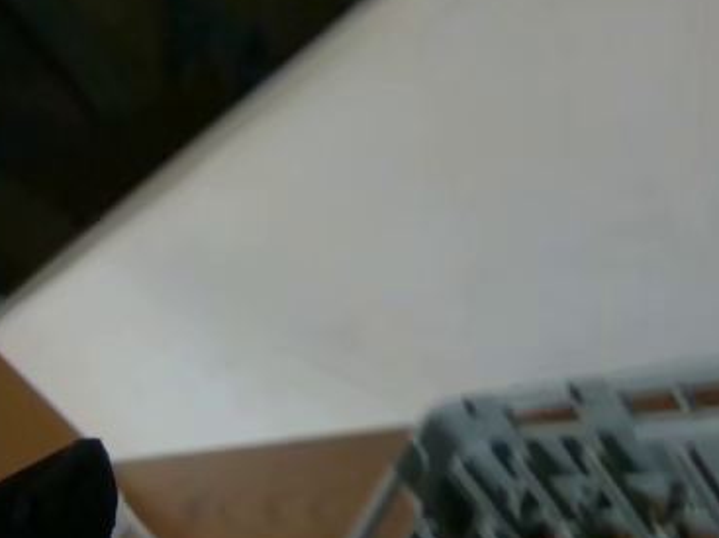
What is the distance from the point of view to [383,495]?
0.458 m

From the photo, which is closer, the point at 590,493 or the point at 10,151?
the point at 590,493

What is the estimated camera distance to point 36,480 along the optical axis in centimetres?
8.1

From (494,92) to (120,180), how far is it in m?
1.299

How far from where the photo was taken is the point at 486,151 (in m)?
0.457

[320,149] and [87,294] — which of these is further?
[87,294]

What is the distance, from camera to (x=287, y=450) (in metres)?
0.871

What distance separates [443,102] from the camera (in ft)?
1.493

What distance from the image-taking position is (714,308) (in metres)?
0.428

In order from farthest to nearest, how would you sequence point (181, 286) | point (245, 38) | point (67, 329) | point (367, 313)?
point (245, 38) → point (67, 329) → point (181, 286) → point (367, 313)

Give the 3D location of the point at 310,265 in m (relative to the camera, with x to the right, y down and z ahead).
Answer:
(-0.047, -0.004, 0.639)

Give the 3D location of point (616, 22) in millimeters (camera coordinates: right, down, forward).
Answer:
(152, -146, 360)

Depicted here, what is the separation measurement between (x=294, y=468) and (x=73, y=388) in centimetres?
60.7

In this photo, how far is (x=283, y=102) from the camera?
54.5 centimetres

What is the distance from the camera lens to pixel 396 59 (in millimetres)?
458

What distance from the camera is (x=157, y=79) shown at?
1.670 meters

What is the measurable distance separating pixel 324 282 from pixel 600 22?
368 millimetres

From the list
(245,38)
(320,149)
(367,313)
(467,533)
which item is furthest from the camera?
(245,38)

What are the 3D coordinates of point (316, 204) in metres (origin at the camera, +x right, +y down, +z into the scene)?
(-0.038, -0.059, 0.587)

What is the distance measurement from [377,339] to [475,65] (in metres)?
0.315

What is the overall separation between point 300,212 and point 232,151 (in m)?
0.089

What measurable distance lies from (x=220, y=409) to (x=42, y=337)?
412 millimetres

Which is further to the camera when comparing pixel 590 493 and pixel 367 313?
pixel 367 313
